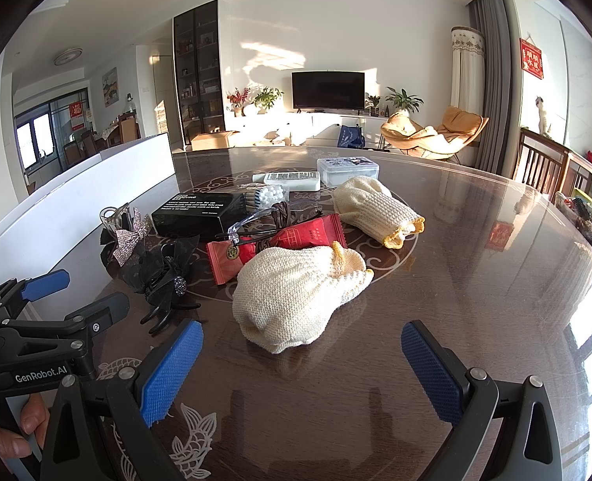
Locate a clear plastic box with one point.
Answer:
[347,170]

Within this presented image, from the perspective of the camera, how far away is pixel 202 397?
0.114m

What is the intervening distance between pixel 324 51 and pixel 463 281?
321.8cm

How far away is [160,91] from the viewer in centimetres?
329.7

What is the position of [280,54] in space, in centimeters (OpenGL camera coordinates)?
(-20.7, 243.1, -246.5)

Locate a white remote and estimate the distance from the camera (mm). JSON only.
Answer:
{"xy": [296, 181], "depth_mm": 360}

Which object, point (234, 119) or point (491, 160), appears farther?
point (234, 119)

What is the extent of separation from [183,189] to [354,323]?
15.42 inches

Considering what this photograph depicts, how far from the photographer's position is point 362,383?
0.120 metres

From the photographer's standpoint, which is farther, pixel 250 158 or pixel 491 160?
pixel 491 160

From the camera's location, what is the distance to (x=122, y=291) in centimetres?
19.0

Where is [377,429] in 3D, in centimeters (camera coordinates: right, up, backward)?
(4.3, -10.1, -9.5)

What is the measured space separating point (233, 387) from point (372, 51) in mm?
3272

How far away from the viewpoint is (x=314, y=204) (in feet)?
1.039

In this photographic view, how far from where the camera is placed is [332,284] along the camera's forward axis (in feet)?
0.546

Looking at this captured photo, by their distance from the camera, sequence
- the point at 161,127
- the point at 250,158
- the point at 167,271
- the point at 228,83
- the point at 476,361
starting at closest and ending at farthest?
the point at 476,361 → the point at 167,271 → the point at 250,158 → the point at 228,83 → the point at 161,127

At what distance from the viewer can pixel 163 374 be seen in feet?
0.221

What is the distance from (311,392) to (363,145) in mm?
2596

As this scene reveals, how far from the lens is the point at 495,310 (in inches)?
5.88
